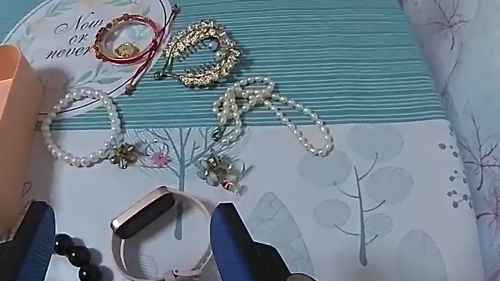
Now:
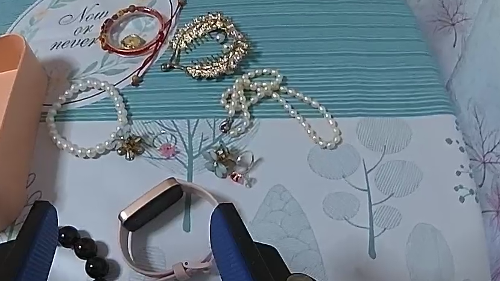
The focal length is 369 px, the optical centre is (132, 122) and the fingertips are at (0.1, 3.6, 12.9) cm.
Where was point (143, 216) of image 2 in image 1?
[135, 224]
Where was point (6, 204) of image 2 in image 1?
[3, 212]
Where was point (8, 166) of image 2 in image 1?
[3, 175]
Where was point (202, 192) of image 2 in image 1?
[193, 200]
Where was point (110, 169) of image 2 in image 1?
[104, 177]
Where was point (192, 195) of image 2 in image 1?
[183, 203]
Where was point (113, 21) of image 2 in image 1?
[107, 30]
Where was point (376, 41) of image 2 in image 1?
[369, 48]
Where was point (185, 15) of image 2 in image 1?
[178, 23]
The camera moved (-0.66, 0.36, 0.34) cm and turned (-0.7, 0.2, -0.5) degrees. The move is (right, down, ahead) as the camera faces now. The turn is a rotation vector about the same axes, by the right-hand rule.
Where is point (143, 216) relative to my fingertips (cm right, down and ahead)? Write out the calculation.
In image 1: (135, 224)
Lens distortion: too large to triangulate
Estimated depth: about 22.5 cm
Right of the camera: about 0.7 cm
Down from the camera: about 5.9 cm
From the fingertips = (right, down, depth) - fingertips = (0.7, 5.9, 22.5) - (0.1, 3.6, 12.9) = (0.6, 2.3, 9.6) cm
Is that point where the fingertips would close? no
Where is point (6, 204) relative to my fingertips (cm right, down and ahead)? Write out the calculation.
In image 1: (3, 212)
Lens distortion: too large to triangulate
Estimated depth: about 25.2 cm
Right of the camera: about -9.1 cm
Down from the camera: about 5.9 cm
From the fingertips = (right, down, depth) - fingertips = (-9.1, 5.9, 25.2) - (0.1, 3.6, 12.9) = (-9.2, 2.3, 12.3) cm
Is that point where the fingertips would close? no
